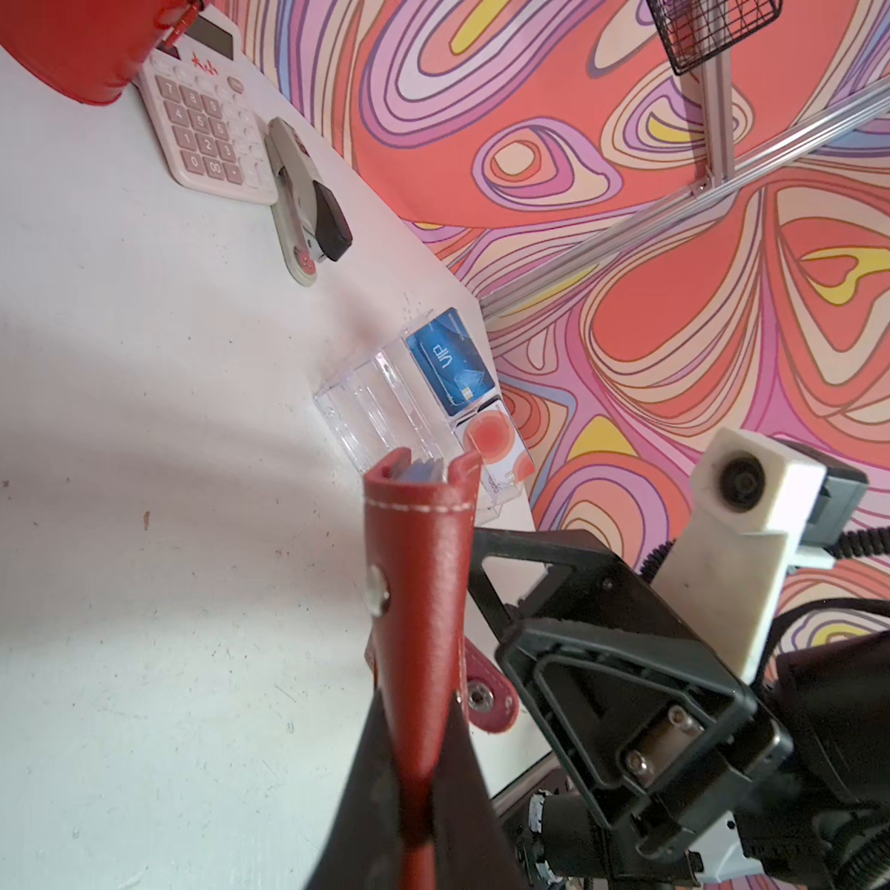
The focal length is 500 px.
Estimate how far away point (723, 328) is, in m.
0.794
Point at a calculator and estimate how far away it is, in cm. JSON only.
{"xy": [190, 84], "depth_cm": 39.2}
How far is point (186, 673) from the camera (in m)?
0.265
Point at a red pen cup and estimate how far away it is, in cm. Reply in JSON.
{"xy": [81, 44], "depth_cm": 29.7}
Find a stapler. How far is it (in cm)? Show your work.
Pixel: (308, 217)
Edges: (267, 137), (323, 257)
Size in the image = √((323 - 267)² + (257 - 137)²) = 132 px
True size ≈ 13.2 cm
Depth = focal length × true size / size in the image = 500 × 13.2 / 132 = 50.0 cm
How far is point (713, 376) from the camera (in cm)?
78.6
